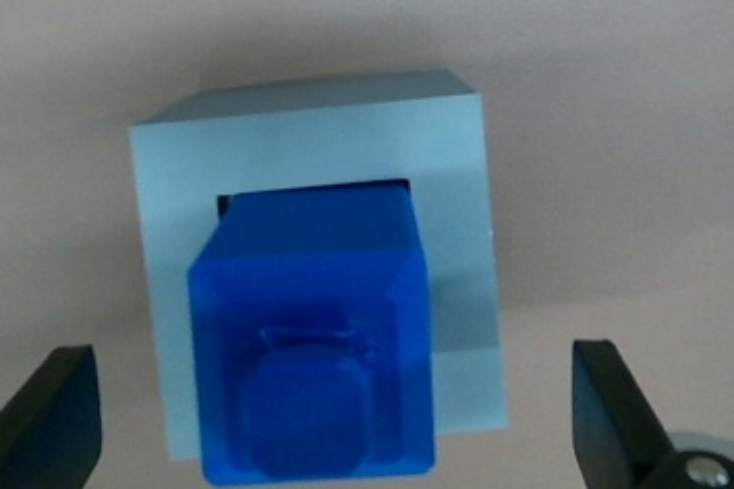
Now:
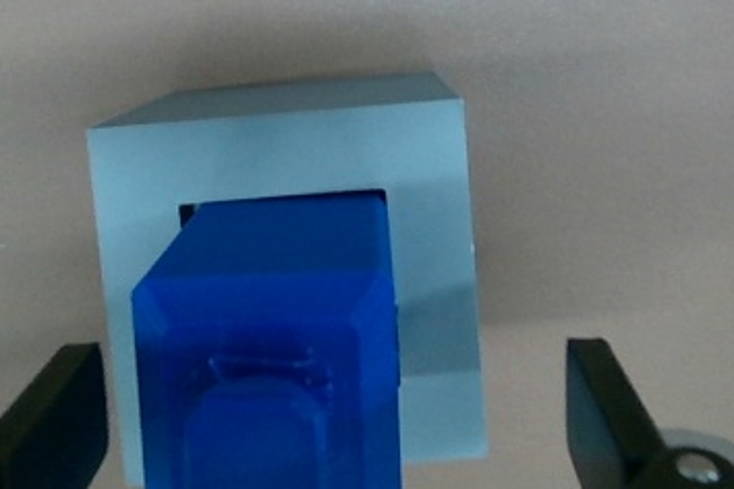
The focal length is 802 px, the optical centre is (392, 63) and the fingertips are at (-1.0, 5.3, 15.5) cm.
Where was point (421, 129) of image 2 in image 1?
[442, 123]
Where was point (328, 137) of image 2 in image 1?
[354, 131]
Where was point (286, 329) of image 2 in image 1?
[329, 302]
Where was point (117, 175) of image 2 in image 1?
[158, 168]
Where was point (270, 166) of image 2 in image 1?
[301, 159]
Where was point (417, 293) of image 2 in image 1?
[442, 274]
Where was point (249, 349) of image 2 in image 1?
[297, 320]
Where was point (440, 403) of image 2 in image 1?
[464, 377]
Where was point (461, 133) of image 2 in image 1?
[479, 126]
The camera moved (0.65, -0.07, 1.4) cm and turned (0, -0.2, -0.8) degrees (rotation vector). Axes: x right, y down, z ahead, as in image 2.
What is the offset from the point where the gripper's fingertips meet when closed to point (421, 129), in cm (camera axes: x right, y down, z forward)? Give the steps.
Same point in image 1: (442, 123)
Lens distortion: small
Without the rotation = (442, 123) rotated by (0, 0.2, 0.8) degrees = (444, 124)
Parallax in x = 444 − 421 = 23 px
Pixels from centre = 444 − 392 = 52 px
Depth = (focal length × move right − pixels from centre × move ahead) / parallax = (802 × 0.65 − 52 × 1.4) / 23 = (521.3 − 72.8) / 23 = 448.5 / 23 = 19.5 cm
Right of the camera = (x − centre x) × depth / focal length = (421 − 392) × 19.5 / 802 = 0.7 cm
Down from the camera = (y − centre y) × depth / focal length = (129 − 63) × 19.5 / 802 = 1.6 cm
Offset = (right, down, depth) − fingertips = (0.7, 1.6, 19.5) − (-1.0, 5.3, 15.5) = (1.7, -3.7, 4.0) cm
Between the fingers? no
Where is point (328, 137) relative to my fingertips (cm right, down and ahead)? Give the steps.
Same point in image 1: (354, 131)
Lens distortion: small
Without the rotation = (354, 131) rotated by (0, 0.2, 0.8) degrees = (356, 130)
Parallax in x = 356 − 328 = 28 px
Pixels from centre = 356 − 392 = -36 px
Depth = (focal length × move right − pixels from centre × move ahead) / parallax = (802 × 0.65 − (-36) × 1.4) / 28 = (521.3 − (-50.4)) / 28 = 571.7 / 28 = 20.4 cm
Right of the camera = (x − centre x) × depth / focal length = (328 − 392) × 20.4 / 802 = -1.6 cm
Down from the camera = (y − centre y) × depth / focal length = (137 − 63) × 20.4 / 802 = 1.9 cm
Offset = (right, down, depth) − fingertips = (-1.6, 1.9, 20.4) − (-1.0, 5.3, 15.5) = (-0.6, -3.4, 4.9) cm
Between the fingers? no
